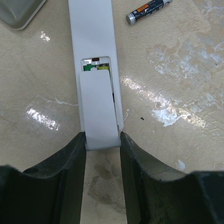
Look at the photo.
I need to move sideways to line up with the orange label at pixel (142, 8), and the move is 3.4 centimeters right.
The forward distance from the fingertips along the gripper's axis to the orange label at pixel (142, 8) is 8.9 centimeters.
